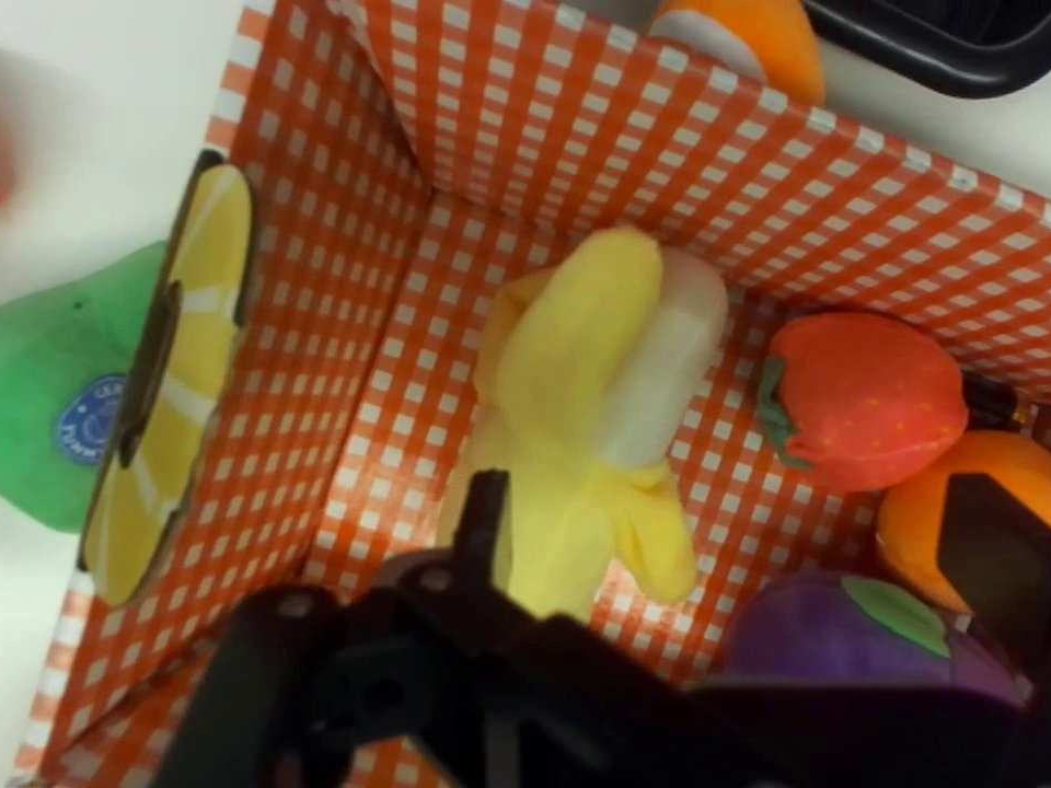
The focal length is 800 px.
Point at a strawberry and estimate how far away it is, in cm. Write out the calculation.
Pixel: (872, 398)
Edge pixels: (757, 402), (965, 402)
Span in the image = 965 - 757 = 208 px
Real span ≈ 5.3 cm
Distance from the camera = focal length * real span / span in the image = 800 * 5.3 / 208 = 20.4 cm
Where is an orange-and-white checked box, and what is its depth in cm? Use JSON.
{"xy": [323, 274], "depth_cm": 19.7}
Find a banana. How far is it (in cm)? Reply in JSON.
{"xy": [565, 405], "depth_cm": 18.6}
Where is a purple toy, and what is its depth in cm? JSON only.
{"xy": [838, 630], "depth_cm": 21.1}
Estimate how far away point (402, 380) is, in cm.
24.5
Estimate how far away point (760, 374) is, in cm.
25.4
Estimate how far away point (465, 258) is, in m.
0.245
